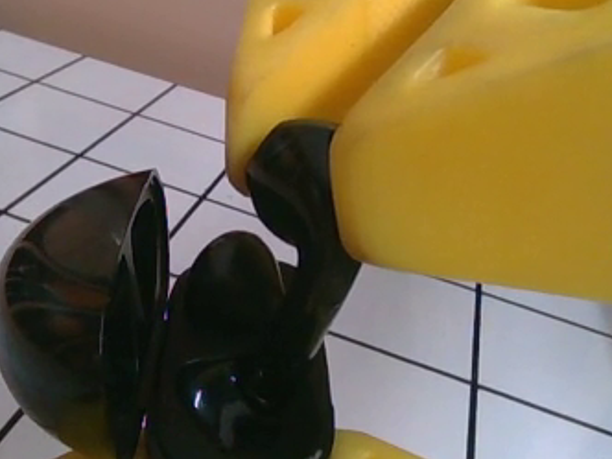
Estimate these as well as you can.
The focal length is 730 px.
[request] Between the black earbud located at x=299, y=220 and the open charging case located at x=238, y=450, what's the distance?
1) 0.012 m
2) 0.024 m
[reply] 2) 0.024 m
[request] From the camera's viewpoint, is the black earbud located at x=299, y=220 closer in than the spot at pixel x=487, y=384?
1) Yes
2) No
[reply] 1) Yes
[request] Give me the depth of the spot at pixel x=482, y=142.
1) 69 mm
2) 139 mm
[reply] 1) 69 mm
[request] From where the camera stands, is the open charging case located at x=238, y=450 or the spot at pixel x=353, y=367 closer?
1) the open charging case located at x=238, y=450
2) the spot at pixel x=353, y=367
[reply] 1) the open charging case located at x=238, y=450
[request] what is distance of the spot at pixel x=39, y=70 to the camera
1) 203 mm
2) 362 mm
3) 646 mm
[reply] 3) 646 mm
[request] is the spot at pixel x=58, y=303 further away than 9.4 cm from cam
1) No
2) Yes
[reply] 1) No
